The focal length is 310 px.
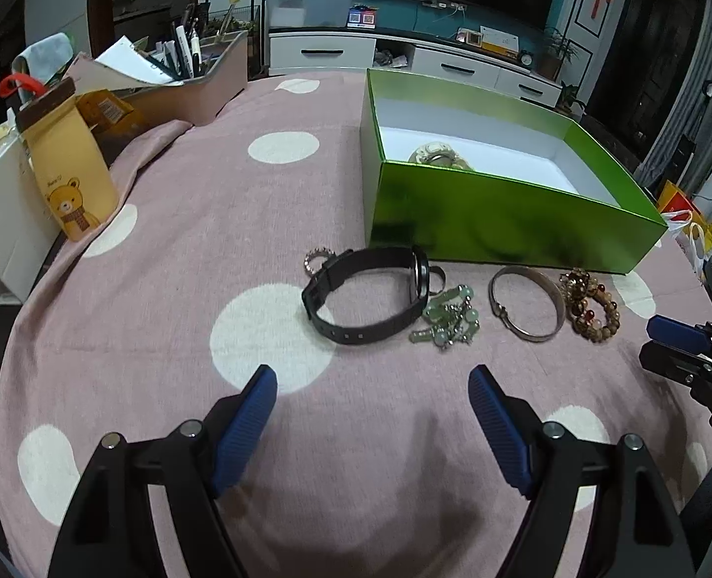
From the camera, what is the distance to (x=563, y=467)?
0.171ft

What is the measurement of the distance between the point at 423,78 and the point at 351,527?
0.372m

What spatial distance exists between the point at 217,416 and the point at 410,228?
144 mm

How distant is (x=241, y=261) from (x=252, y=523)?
15.4cm

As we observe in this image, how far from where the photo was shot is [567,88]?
162.1 cm

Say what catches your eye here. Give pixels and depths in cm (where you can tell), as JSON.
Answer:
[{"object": "yellow bear carton", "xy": [70, 172]}, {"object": "white box", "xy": [0, 221]}, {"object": "white TV cabinet", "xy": [421, 58], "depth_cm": 138.5}, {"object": "black watch", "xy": [367, 296], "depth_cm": 18.2}, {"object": "small ring", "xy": [316, 261]}, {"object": "pale beaded bracelet", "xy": [438, 153]}]

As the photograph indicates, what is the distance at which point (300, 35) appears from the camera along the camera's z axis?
1.202 m

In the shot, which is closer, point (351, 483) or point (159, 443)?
point (159, 443)

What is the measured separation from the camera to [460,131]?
31.2cm

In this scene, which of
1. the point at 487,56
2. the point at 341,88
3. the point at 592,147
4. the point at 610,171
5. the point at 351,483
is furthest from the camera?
the point at 487,56

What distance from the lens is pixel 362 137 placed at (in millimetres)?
259

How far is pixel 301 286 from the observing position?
0.596ft

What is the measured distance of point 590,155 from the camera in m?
0.255

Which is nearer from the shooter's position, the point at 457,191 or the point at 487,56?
the point at 457,191

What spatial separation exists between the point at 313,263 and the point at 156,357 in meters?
0.115

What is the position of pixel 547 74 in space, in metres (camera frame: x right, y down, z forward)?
(1.429, -1.638, 1.523)

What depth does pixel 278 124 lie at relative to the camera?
0.306 meters

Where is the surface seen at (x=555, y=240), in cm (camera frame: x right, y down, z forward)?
(14.3, -3.5, 18.2)
